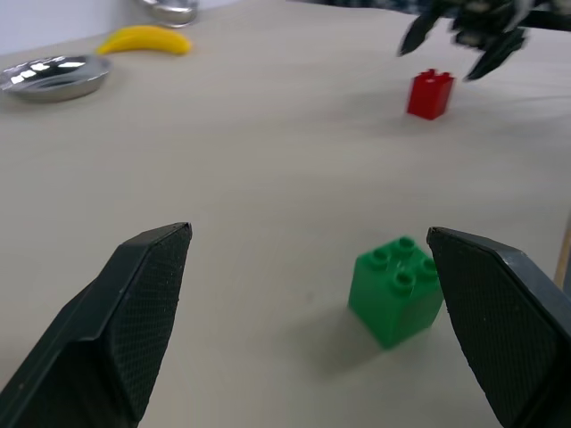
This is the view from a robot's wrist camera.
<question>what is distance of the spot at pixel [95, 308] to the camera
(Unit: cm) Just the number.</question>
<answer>6.0</answer>
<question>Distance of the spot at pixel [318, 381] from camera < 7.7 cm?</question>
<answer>no</answer>
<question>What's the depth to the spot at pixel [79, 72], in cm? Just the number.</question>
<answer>48.3</answer>
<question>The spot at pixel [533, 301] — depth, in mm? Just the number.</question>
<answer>62</answer>
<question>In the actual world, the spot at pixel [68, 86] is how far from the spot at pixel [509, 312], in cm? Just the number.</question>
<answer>51.3</answer>
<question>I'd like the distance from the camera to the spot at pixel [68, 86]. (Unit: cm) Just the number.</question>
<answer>43.1</answer>
